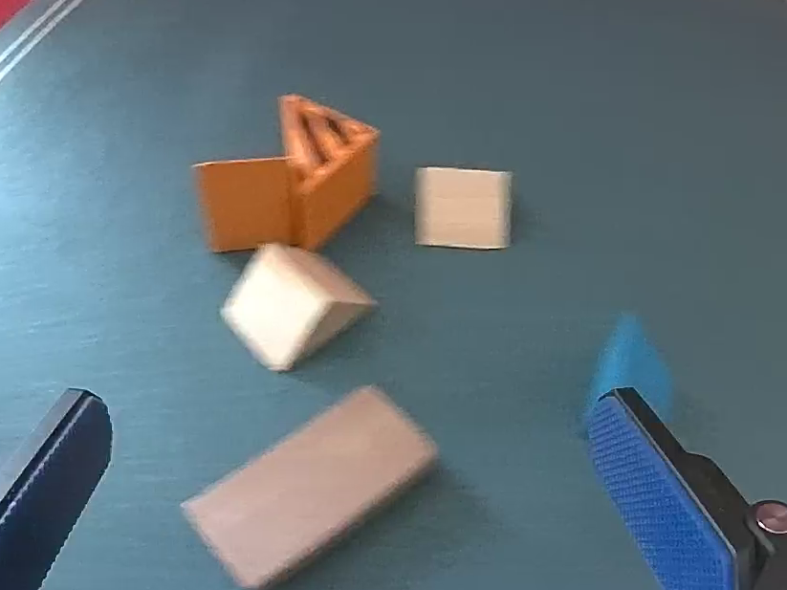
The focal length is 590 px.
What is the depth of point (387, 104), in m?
0.27
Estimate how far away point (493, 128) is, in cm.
25.7
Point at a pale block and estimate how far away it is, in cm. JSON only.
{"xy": [290, 299], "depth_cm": 17.1}
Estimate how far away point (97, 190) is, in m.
0.23
